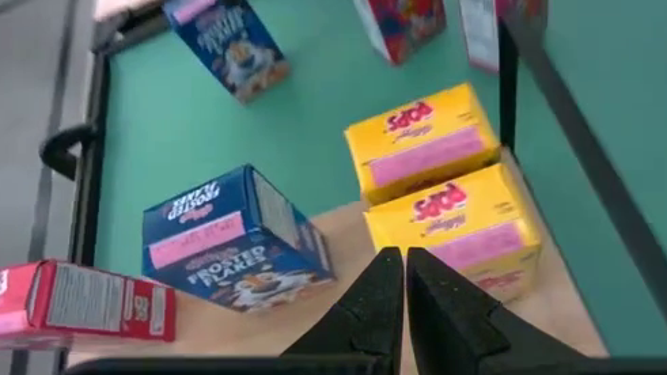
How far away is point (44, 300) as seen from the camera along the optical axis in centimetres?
26.0

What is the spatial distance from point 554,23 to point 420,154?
295mm

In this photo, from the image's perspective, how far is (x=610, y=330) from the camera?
28.6cm

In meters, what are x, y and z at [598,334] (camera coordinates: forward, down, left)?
(0.255, 0.090, -0.161)

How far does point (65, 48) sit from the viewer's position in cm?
233.4

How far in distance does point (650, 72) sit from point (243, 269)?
36.5cm

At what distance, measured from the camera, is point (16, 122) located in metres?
2.193

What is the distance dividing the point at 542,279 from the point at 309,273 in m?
0.155

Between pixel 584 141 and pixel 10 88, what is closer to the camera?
pixel 584 141

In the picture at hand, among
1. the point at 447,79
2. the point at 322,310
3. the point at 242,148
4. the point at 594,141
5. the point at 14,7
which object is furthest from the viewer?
the point at 14,7

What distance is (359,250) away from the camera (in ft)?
1.100

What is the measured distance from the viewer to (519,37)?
0.674 feet

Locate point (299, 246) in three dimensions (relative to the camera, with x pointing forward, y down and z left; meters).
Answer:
(0.277, 0.037, 0.021)

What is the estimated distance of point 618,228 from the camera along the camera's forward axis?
155 millimetres

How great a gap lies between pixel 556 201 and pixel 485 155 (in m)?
0.171

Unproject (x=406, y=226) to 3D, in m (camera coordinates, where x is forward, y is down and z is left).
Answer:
(0.196, 0.017, -0.033)

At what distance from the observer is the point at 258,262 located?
0.863 feet

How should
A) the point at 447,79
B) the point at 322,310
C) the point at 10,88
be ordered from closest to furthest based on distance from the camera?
1. the point at 322,310
2. the point at 447,79
3. the point at 10,88

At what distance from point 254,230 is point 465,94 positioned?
0.418ft

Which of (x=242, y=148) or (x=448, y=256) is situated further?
(x=242, y=148)

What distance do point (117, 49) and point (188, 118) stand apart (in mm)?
197

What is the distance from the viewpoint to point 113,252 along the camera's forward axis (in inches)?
18.70

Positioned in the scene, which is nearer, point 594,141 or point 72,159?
point 594,141
